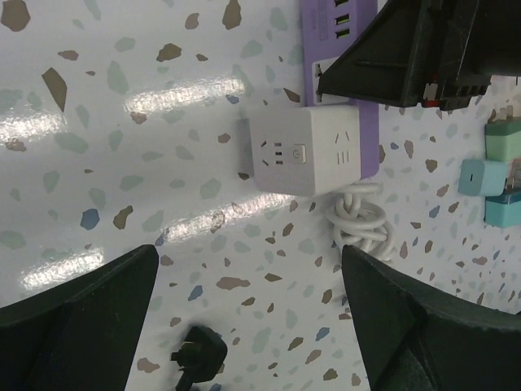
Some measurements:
Q: If detections are sorted by top-left-origin y in descending order, which comes first, the block seen at 483,177 or the purple power strip?
A: the block
Q: Turn the picture upside down. Is the white plug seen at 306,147 now to the left or right of the block seen at 483,177?
A: right
Q: Split the photo with one vertical cut so the block seen at 483,177 and the purple power strip land in different parts: is the purple power strip in the left or right part?
A: left
Q: If this image were spun half a turn, would the gripper appear left of the purple power strip?
A: no
Q: Cropping away the lower part of the picture bit by bit, which of the block seen at 483,177 or the purple power strip is the last to remain?
A: the purple power strip
